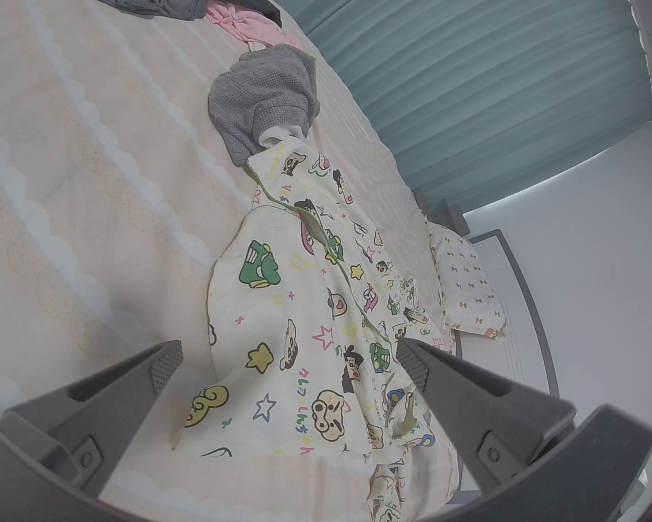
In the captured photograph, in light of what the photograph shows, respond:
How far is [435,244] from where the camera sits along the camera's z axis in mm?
1238

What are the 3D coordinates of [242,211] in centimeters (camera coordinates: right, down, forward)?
(-8.1, -4.7, 20.8)

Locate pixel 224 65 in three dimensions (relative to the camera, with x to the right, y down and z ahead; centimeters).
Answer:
(-14.1, -28.8, 24.0)

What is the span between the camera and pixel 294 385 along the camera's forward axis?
0.194m

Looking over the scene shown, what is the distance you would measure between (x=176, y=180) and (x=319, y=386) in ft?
0.765

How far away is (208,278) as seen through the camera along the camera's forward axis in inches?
6.35

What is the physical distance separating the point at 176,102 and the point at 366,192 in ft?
1.506

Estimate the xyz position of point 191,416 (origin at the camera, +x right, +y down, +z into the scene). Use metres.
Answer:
(-0.081, 0.104, 0.117)

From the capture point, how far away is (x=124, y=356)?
9.8 cm

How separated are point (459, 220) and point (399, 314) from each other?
4.959 ft

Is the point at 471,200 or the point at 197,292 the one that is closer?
the point at 197,292

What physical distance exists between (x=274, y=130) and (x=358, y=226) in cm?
22.4

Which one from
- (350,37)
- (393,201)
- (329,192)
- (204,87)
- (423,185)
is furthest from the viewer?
(423,185)

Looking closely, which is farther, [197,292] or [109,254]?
[197,292]

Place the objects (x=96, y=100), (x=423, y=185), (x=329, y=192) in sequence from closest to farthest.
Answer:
(x=96, y=100), (x=329, y=192), (x=423, y=185)

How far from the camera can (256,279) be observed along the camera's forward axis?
187mm

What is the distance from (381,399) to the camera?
32.7 cm

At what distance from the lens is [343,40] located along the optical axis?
960 mm

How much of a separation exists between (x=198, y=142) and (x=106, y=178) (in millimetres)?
102

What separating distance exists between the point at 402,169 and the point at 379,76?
68.0 centimetres

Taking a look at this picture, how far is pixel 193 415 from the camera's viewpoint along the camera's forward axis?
11.8 cm

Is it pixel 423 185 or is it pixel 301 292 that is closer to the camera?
pixel 301 292

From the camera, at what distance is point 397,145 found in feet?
4.734
